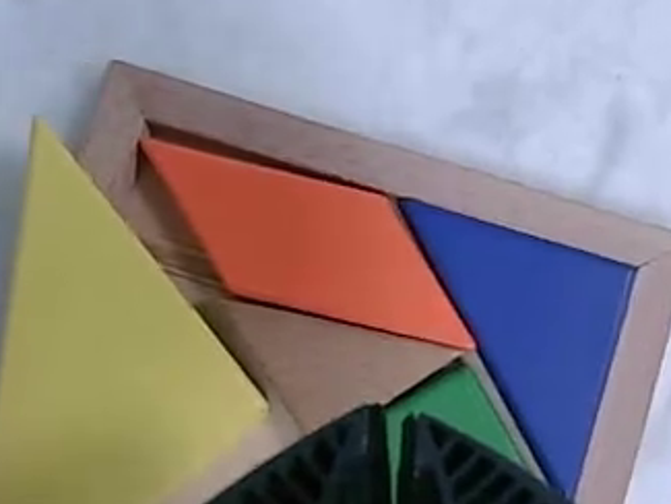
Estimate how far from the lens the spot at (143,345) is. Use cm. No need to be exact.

18 centimetres

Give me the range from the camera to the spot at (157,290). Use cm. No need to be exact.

18 centimetres

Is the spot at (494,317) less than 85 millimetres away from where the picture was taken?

no

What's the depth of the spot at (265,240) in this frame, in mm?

186 millimetres

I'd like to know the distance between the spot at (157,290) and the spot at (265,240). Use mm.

23 millimetres

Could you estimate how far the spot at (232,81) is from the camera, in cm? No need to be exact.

20 centimetres

